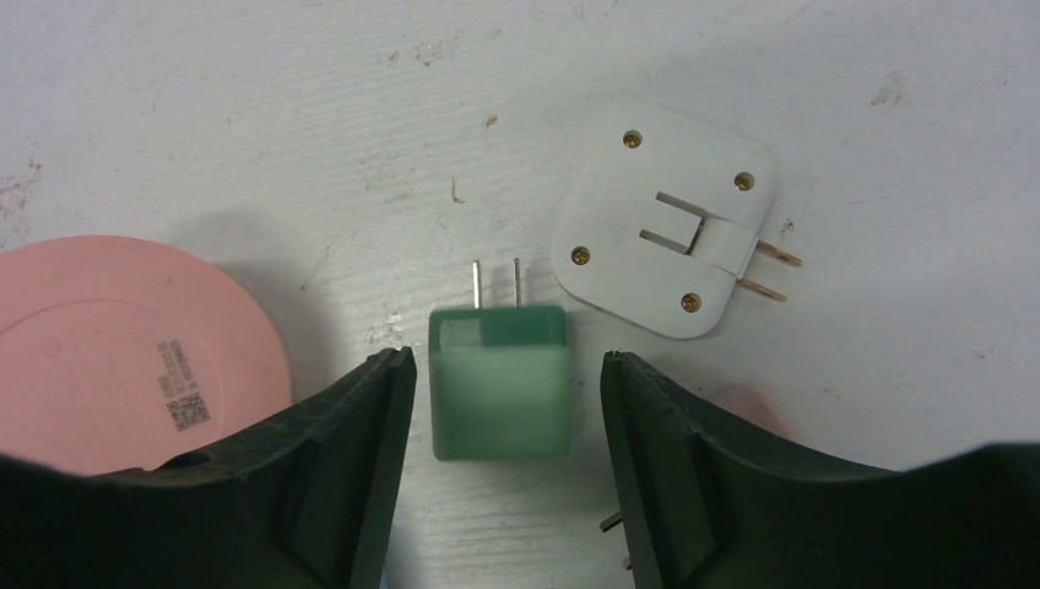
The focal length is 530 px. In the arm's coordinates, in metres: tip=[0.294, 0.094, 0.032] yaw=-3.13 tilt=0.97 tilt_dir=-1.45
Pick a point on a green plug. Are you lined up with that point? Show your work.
Green plug: at (497, 387)
Going straight down, the gripper lands at: (507, 358)
Error right in the image ≈ -0.003 m
Error up in the image ≈ -0.008 m
Image right, in the arm's axes = (cos(yaw), sin(yaw)) = (cos(-3.13), sin(-3.13)) = (-1.000, -0.012)
Image up, in the arm's axes = (-sin(yaw), cos(yaw)) = (0.012, -1.000)
Move = error right * image right + error up * image up = -0.003 * (-1.000, -0.012) + (-0.008) * (0.012, -1.000) = (0.003, 0.008) m
Target = tip + move = (0.294, 0.094) + (0.003, 0.008) = (0.297, 0.102) m
Length of the move = sqrt(0.003^2 + 0.008^2) = 0.009 m
Lined up (within 0.02 m)? 0.009 < 0.02, so yes
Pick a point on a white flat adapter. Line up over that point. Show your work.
White flat adapter: at (669, 233)
Going straight down, the gripper lands at: (507, 358)
Error right in the image ≈ 0.047 m
Error up in the image ≈ 0.037 m
Image right, in the arm's axes = (cos(yaw), sin(yaw)) = (cos(-3.13), sin(-3.13)) = (-1.000, -0.012)
Image up, in the arm's axes = (-sin(yaw), cos(yaw)) = (0.012, -1.000)
Move = error right * image right + error up * image up = 0.047 * (-1.000, -0.012) + 0.037 * (0.012, -1.000) = (-0.047, -0.038) m
Target = tip + move = (0.294, 0.094) + (-0.047, -0.038) = (0.247, 0.056) m
Length of the move = sqrt((-0.047)^2 + (-0.038)^2) = 0.060 m
Already lined up (within 0.02 m)? 0.060 >= 0.02, so no
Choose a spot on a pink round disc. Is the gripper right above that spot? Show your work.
Pink round disc: at (110, 350)
Going straight down, the gripper lands at: (507, 358)
Error right in the image ≈ -0.113 m
Error up in the image ≈ 0.001 m
Image right, in the arm's axes = (cos(yaw), sin(yaw)) = (cos(-3.13), sin(-3.13)) = (-1.000, -0.012)
Image up, in the arm's axes = (-sin(yaw), cos(yaw)) = (0.012, -1.000)
Move = error right * image right + error up * image up = -0.113 * (-1.000, -0.012) + 0.001 * (0.012, -1.000) = (0.113, 0.000) m
Target = tip + move = (0.294, 0.094) + (0.113, 0.000) = (0.407, 0.094) m
Length of the move = sqrt(0.113^2 + 0.000^2) = 0.113 m
Lined up (within 0.02 m)? 0.113 >= 0.02, so no
